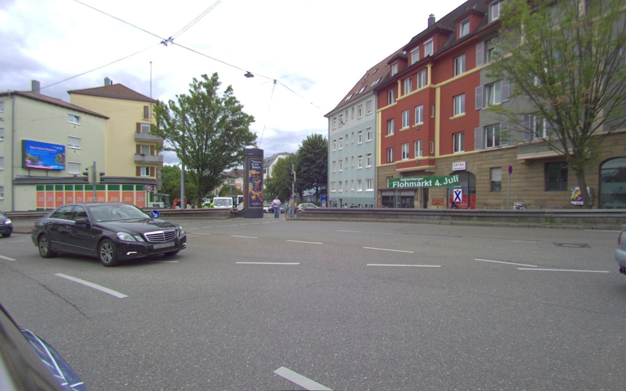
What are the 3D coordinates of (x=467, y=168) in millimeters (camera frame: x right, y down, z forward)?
(13380, -2125, 27255)

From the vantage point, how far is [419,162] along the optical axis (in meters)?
31.5

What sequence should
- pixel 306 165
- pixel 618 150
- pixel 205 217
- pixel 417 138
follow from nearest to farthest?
1. pixel 618 150
2. pixel 205 217
3. pixel 417 138
4. pixel 306 165

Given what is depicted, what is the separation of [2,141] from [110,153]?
11124 mm

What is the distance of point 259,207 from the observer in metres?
23.0

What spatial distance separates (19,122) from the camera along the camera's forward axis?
32.7 meters

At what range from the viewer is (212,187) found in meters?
25.1

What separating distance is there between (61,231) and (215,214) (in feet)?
50.9

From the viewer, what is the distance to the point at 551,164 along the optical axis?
842 inches

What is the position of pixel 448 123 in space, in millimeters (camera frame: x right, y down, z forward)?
(12628, -6246, 29232)

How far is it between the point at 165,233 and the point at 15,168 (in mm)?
34867

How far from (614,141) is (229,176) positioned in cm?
2503

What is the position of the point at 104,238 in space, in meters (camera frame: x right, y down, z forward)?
(-4.65, 0.97, 7.44)

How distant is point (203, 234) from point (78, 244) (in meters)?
6.29

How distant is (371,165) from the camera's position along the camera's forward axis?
4068 cm

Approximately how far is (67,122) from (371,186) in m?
36.6

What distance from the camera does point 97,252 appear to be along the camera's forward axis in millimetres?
7446

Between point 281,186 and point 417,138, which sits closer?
point 417,138

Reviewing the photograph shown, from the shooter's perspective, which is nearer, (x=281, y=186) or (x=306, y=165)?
(x=306, y=165)

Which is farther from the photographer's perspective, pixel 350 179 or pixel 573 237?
pixel 350 179

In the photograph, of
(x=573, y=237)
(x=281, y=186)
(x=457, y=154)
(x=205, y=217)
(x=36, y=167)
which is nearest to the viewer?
(x=573, y=237)

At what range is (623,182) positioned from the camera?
58.5ft

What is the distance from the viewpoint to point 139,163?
43.7m
